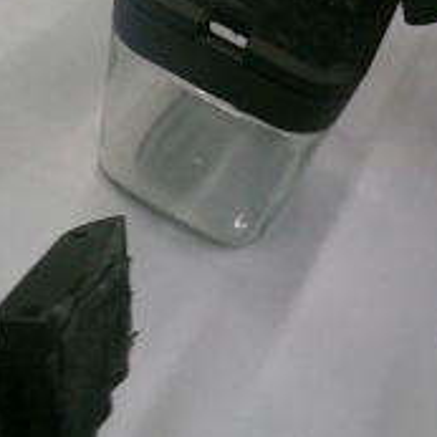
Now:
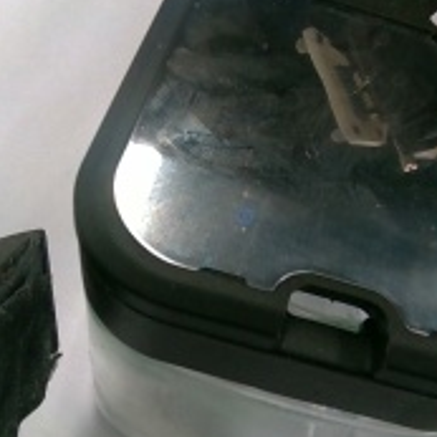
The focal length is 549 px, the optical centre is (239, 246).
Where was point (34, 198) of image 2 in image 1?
[76, 58]
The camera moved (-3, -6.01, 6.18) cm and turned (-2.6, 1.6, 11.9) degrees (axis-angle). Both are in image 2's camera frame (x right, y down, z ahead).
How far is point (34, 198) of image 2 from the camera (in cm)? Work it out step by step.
In image 1: (76, 58)
Lens distortion: small
Without the rotation = (76, 58) rotated by (2.6, -1.6, -11.9) degrees = (18, 68)
Shift in y = 68 - 198 = -130 px
Pixels from centre = 68 - 246 = -178 px
Depth = (focal length * move down - pixels from centre * move ahead) / shift = (549 * (-6.01) - (-178) * 6.18) / (-130) = (-3299.49 - (-1100.04)) / (-130) = -2199.45 / (-130) = 16.9 cm
